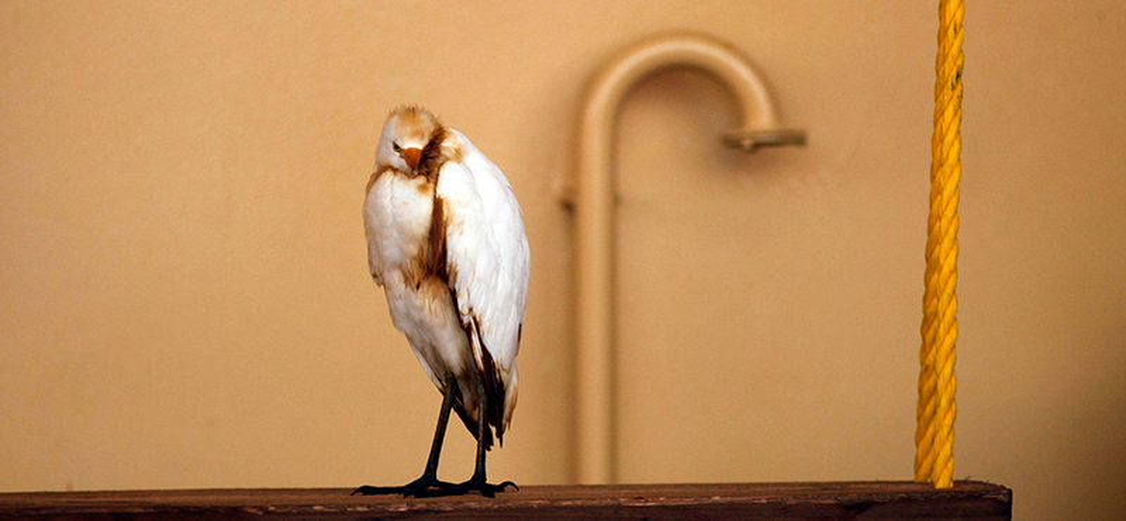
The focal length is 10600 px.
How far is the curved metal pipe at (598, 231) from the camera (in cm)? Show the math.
Edge pixels: (782, 118), (575, 477)
Actual span: about 34.9 cm
Span in pixels = sqrt((782 - 575)^2 + (477 - 118)^2) = 414 px
Distance = focal length * actual span / span in pixels = 10600 * 34.9 / 414 = 893.6 cm
